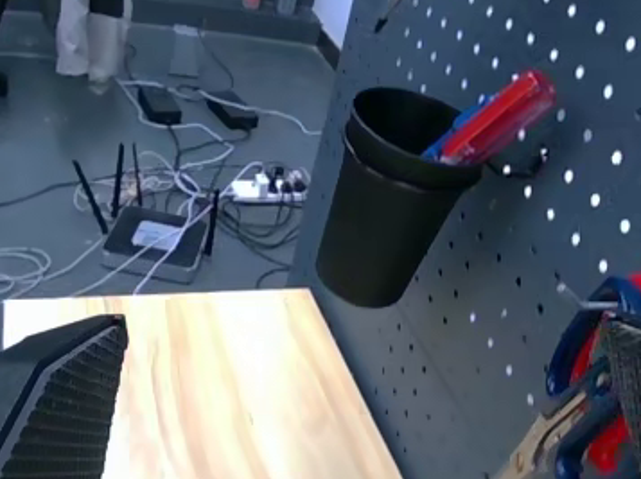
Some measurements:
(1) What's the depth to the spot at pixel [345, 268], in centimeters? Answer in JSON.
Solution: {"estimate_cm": 40.7}
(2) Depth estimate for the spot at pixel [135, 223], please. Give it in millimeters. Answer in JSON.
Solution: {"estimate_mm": 1763}
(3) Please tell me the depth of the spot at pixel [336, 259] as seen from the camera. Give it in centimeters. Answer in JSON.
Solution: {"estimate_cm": 41.2}
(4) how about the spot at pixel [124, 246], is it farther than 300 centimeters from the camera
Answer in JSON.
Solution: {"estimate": false}
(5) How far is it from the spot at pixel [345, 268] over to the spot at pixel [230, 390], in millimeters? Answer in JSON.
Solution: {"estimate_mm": 215}
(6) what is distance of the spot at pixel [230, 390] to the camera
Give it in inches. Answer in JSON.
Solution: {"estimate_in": 22.5}
